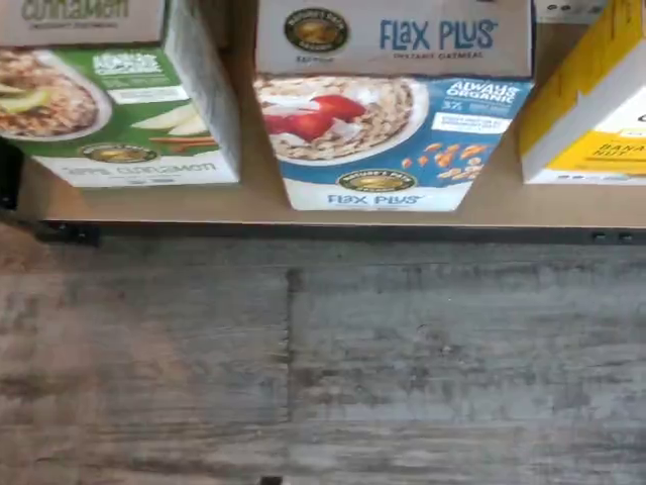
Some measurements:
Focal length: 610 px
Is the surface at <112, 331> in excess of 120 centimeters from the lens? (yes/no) No.
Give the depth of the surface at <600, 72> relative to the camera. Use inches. I'd say 12.7 inches.
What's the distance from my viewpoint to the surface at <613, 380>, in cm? The camera is 51.5 centimeters from the surface at <613, 380>.
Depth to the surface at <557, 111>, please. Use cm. It's about 38.6 centimeters away.
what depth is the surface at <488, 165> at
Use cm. Around 46.7 centimeters.
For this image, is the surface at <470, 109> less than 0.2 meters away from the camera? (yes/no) No.
